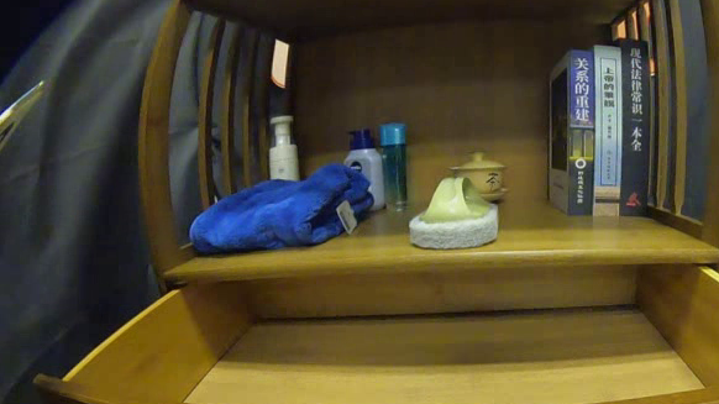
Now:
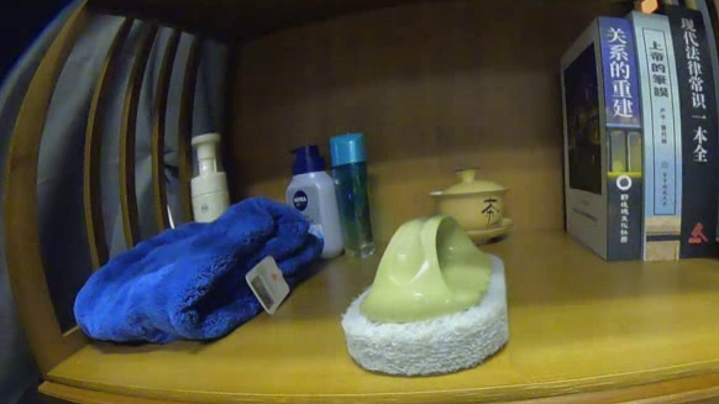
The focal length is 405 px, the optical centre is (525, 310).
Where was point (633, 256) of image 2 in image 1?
[586, 212]
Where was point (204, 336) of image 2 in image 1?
[310, 241]
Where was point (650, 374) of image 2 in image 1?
[564, 252]
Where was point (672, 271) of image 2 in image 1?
[613, 222]
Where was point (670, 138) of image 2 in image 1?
[613, 135]
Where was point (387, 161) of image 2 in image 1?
[419, 143]
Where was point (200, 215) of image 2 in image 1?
[277, 175]
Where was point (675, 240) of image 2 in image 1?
[615, 202]
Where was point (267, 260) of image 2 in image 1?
[345, 202]
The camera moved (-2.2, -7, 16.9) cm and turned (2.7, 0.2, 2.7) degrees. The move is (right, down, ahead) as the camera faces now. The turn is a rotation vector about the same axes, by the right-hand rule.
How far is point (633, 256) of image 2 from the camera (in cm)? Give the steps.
Match in image 1: (586, 212)
Lens distortion: too large to triangulate
Depth ≈ 32.6 cm
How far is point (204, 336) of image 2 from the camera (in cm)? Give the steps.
Match in image 1: (310, 241)
Lens distortion: too large to triangulate
Depth ≈ 18.8 cm
